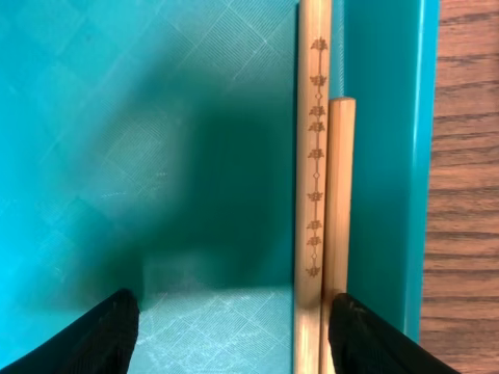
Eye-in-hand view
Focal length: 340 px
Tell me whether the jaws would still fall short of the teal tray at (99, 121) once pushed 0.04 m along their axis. No.
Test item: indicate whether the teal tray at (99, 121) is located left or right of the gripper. Left.
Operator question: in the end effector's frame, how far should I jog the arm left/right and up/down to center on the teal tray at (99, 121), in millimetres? Left 36 mm and up 48 mm.
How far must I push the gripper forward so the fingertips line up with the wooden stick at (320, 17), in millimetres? 23 mm.
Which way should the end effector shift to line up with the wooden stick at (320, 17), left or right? Right.
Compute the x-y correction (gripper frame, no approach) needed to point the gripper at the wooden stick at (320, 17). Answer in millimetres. Right 22 mm and up 74 mm.
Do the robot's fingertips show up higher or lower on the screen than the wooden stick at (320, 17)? Lower.
